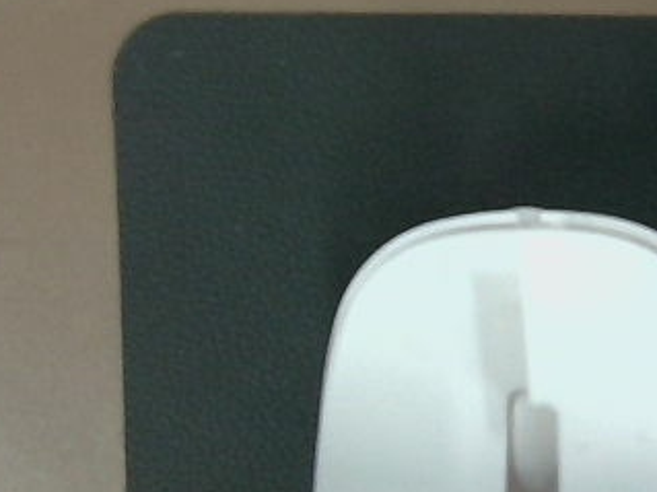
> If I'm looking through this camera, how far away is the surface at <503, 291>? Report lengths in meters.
0.129 m.
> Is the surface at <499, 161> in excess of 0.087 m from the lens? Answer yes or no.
Yes.
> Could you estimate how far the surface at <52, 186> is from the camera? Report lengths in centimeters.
16.9 cm.
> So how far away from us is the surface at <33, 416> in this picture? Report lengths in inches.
6.9 in.
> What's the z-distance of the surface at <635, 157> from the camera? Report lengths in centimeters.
16.0 cm.
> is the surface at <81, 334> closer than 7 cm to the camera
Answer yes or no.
No.
